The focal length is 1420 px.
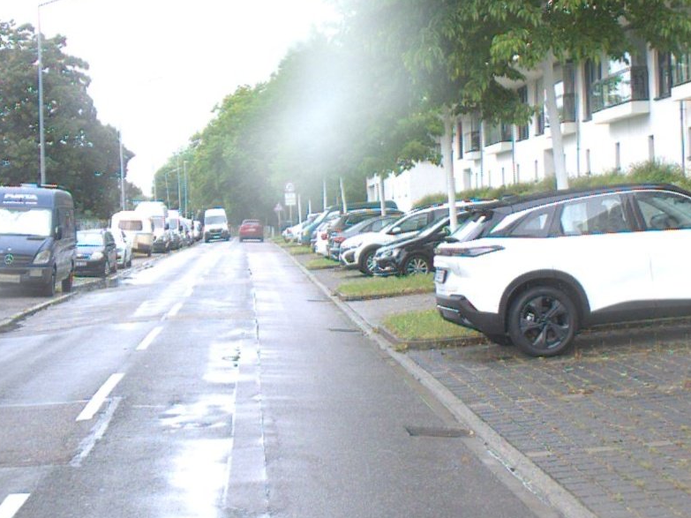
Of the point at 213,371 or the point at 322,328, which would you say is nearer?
the point at 213,371

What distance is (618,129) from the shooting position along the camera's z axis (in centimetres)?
4825

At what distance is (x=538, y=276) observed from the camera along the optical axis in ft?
49.3

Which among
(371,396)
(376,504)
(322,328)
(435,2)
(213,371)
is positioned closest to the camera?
(376,504)

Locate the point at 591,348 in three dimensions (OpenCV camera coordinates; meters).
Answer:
(2.62, 0.90, 15.31)

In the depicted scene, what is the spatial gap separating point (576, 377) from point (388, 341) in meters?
5.56

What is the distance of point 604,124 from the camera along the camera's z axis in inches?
1962

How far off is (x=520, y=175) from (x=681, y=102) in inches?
954

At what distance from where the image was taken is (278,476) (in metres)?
8.50

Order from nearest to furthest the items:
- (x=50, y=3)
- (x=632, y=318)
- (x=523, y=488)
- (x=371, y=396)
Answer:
(x=523, y=488)
(x=371, y=396)
(x=632, y=318)
(x=50, y=3)

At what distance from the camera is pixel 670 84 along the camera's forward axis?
42.7 meters

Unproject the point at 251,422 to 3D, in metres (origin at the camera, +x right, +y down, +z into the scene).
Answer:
(-0.70, 1.16, 10.63)

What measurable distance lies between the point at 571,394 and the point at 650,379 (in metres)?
1.00

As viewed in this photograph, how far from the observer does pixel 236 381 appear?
13.4m

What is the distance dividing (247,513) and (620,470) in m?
2.38

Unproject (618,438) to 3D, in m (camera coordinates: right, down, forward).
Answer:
(1.85, 1.16, 9.80)

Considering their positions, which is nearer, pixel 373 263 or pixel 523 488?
pixel 523 488

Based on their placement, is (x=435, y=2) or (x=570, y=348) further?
(x=435, y=2)

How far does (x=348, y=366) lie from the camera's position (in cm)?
1506

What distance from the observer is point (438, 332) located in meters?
17.4

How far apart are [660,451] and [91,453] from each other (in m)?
3.70

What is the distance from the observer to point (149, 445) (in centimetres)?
979

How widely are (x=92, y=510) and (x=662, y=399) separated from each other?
17.8 feet
